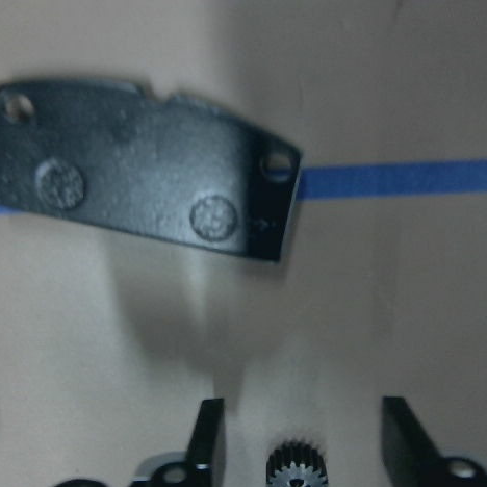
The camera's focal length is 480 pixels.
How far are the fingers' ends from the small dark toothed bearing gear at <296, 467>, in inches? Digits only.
0.7
